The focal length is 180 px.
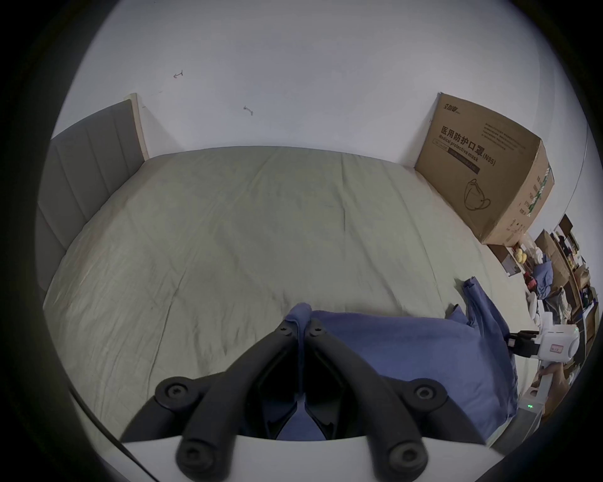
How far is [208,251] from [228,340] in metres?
0.17

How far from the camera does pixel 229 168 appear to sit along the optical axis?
0.53 meters

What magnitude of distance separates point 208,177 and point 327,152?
20.75 inches

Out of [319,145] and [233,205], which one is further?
[319,145]

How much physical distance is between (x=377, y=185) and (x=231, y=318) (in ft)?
1.91

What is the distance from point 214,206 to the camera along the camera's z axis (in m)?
0.39

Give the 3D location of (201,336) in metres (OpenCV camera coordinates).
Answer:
(-0.141, 0.134, 0.200)

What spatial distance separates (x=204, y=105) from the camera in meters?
0.55

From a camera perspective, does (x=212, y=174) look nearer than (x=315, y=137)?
Yes

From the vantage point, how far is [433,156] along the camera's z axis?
0.69 meters

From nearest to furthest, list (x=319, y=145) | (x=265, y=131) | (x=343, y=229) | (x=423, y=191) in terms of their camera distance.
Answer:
1. (x=343, y=229)
2. (x=423, y=191)
3. (x=265, y=131)
4. (x=319, y=145)

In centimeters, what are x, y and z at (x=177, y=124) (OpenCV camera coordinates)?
(-58.8, -55.5, 58.2)

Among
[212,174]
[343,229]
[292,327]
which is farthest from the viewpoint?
[212,174]

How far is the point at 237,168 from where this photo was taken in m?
0.53

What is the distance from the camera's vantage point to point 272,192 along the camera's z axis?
1.472 feet

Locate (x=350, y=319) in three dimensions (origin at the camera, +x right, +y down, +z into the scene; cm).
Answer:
(6.7, 10.8, 22.3)

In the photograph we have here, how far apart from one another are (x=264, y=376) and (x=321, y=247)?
0.29m

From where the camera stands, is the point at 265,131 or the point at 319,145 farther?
the point at 319,145

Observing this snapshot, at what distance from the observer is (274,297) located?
0.26 meters

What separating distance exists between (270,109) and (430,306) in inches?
34.16

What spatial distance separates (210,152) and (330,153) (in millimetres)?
535

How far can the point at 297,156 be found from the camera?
2.150 ft

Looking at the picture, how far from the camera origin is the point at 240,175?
1.649ft
